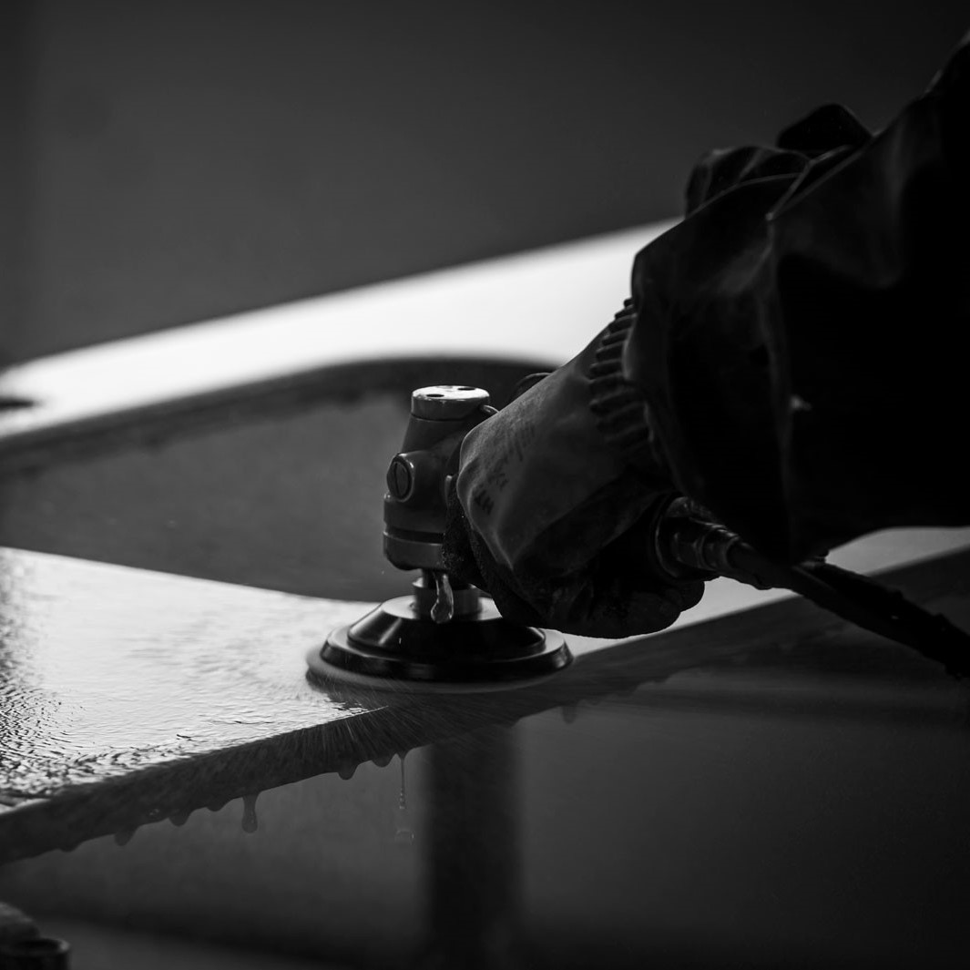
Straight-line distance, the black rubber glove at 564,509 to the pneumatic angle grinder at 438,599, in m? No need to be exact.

approximately 0.16m

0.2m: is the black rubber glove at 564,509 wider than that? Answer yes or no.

no

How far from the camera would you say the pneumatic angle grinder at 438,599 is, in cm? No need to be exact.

approximately 104cm

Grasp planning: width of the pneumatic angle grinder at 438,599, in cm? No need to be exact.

approximately 11cm

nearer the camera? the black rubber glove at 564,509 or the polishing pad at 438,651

the black rubber glove

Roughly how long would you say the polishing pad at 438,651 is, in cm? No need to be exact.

approximately 12cm

